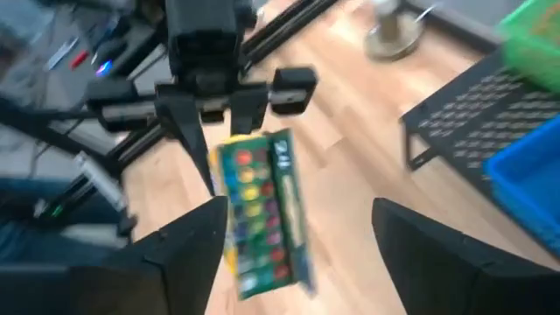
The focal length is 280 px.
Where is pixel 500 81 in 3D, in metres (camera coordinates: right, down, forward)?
(0.229, -0.080, 0.289)

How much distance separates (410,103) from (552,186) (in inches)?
10.35

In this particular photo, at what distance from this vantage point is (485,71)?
30.0 centimetres

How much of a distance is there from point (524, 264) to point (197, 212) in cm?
8.3

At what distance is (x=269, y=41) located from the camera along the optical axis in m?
0.675

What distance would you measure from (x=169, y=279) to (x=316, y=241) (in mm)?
396

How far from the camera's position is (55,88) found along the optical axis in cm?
96.1

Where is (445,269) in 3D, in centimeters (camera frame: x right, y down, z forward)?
(4.0, 2.6, 6.7)

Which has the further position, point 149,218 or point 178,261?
point 149,218

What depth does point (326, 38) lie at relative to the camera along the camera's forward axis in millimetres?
620

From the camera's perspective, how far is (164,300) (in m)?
0.060

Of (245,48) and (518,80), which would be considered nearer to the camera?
(518,80)

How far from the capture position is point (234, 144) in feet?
0.526

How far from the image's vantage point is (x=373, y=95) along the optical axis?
507mm

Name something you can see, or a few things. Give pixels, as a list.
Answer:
- box (259, 209)

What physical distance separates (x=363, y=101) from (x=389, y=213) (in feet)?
1.487

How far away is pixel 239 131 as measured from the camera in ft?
0.763

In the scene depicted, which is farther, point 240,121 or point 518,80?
point 518,80
